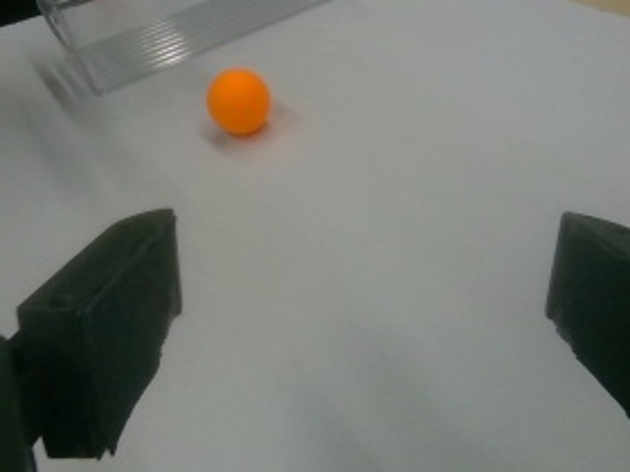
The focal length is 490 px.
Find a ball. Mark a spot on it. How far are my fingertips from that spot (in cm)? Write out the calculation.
Where the fingertips would meet: at (357, 230), depth ~ 11.2 cm
Ball: at (239, 102), depth ~ 29.7 cm
Forward = object depth - fingertip depth = 29.7 - 11.2 = 18.5 cm
Right of the fingertips ~ -5.7 cm
Down from the fingertips ~ -6.7 cm
Distance = sqrt(forward**2 + right**2 + down**2) = sqrt(18.5**2 + (-5.7)**2 + (-6.7)**2) = 20.5 cm
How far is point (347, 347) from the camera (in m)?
0.21
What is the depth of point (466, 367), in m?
0.20
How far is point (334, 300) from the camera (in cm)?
22.4
